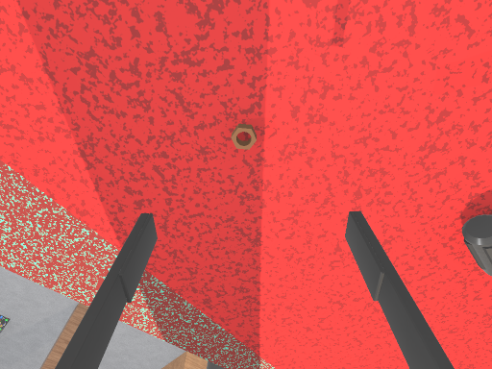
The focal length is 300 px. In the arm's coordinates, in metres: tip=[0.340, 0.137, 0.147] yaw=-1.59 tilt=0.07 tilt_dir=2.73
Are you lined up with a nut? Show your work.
Nut: pixel (241, 143)
Going straight down, the gripper lands at: (252, 150)
Offset right in the image ≈ -0.006 m
Offset up in the image ≈ 0.007 m
Image right, in the arm's axes = (cos(yaw), sin(yaw)) = (cos(-1.59), sin(-1.59)) = (-0.019, -1.000)
Image up, in the arm's axes = (-sin(yaw), cos(yaw)) = (1.000, -0.019)
Move = offset right · image right + offset up · image up = -0.006 · (-0.019, -1.000) + 0.007 · (1.000, -0.019) = (0.007, 0.006) m
New position = tip + move = (0.340, 0.137) + (0.007, 0.006) = (0.347, 0.143) m
Length of the move = √(0.007² + 0.006²) = 0.009 m
Lined up (within 0.02 m)? 0.009 < 0.02, so yes
